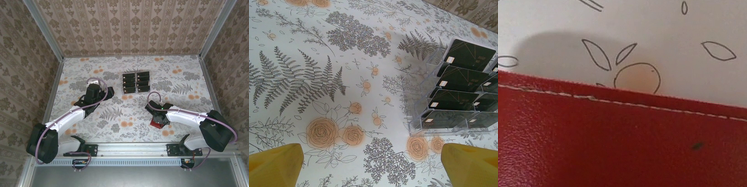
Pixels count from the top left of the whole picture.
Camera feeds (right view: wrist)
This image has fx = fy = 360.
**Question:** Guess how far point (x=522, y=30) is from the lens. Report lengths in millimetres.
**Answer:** 100 millimetres.

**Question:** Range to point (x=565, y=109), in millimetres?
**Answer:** 86 millimetres.

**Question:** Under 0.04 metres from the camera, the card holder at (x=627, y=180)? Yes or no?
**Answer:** No.

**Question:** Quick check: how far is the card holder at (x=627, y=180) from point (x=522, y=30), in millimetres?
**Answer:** 48 millimetres.

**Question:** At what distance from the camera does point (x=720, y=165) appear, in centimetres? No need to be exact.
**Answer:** 9 centimetres.

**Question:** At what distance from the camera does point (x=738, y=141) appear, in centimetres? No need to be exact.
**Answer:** 8 centimetres.

